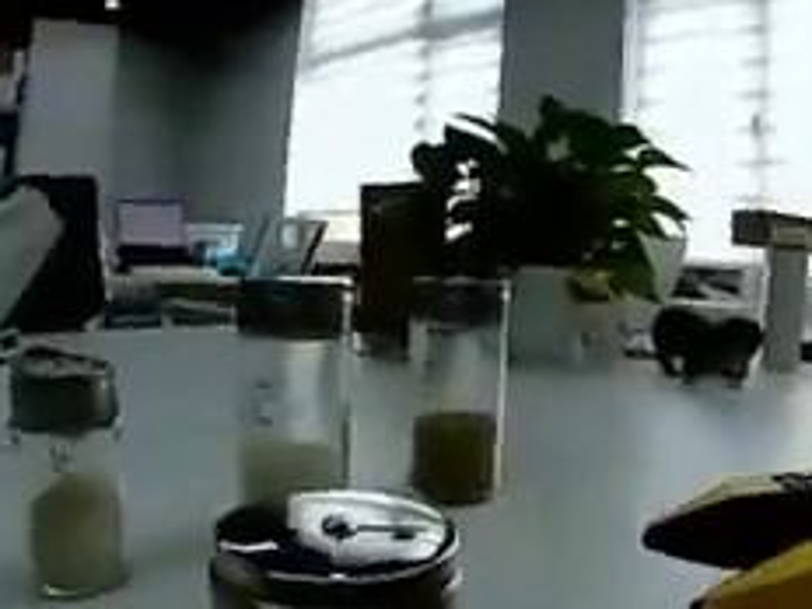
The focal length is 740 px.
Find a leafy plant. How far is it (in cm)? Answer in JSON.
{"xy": [561, 194], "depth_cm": 96.8}
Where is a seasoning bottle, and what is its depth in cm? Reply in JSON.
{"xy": [295, 358], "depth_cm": 30.7}
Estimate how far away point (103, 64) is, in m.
4.502
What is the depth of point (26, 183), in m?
1.034
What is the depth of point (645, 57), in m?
2.627
